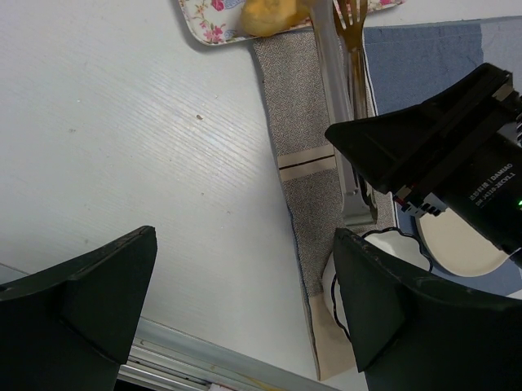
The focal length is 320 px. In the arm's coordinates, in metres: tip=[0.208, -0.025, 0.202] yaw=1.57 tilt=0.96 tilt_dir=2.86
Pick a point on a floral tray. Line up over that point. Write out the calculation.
Floral tray: at (213, 19)
Spot straight below the gripper: (182, 218)
Gap right in the image ≈ 0.028 m
Gap up in the image ≈ 0.210 m
Image right, in the arm's axes = (cos(yaw), sin(yaw)) = (cos(1.57), sin(1.57)) = (0.001, 1.000)
Image up, in the arm's axes = (-sin(yaw), cos(yaw)) = (-1.000, 0.001)
Move = gap right × image right + gap up × image up = 0.028 × (0.001, 1.000) + 0.210 × (-1.000, 0.001) = (-0.210, 0.028) m
New position = tip + move = (0.208, -0.025) + (-0.210, 0.028) = (-0.002, 0.003) m
Length of the move = √((-0.210)² + 0.028²) = 0.212 m
Lined up before moving (within 0.02 m)? 0.212 ≥ 0.02, so no
